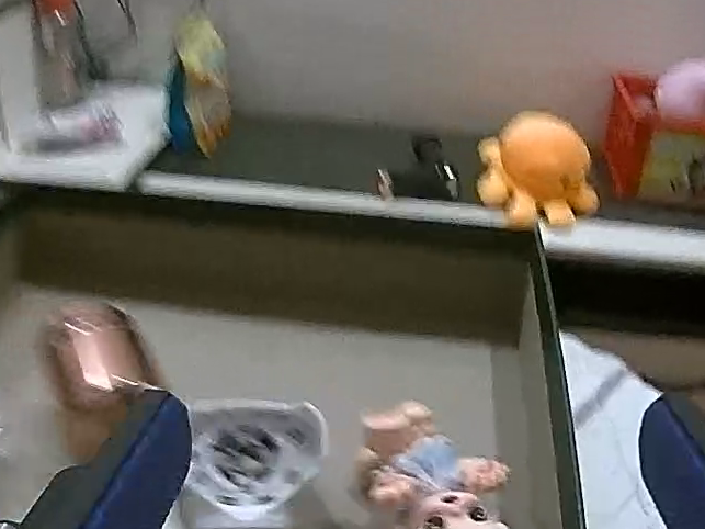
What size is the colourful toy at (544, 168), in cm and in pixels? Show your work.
Real size ≈ 16.3 cm
Opposite edges: (485, 171), (589, 167)
Size in pixels = √((589 − 485)² + (171 − 167)²) = 104 px
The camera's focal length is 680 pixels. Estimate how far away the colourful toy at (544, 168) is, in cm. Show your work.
Distance = focal length × real size / size in pixels = 680 × 16.3 / 104 = 106.6 cm
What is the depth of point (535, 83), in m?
1.238
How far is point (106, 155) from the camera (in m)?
1.044
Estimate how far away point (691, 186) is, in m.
1.083
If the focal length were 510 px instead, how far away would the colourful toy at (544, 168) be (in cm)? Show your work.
Distance = focal length × real size / size in pixels = 510 × 16.3 / 104 = 79.9 cm
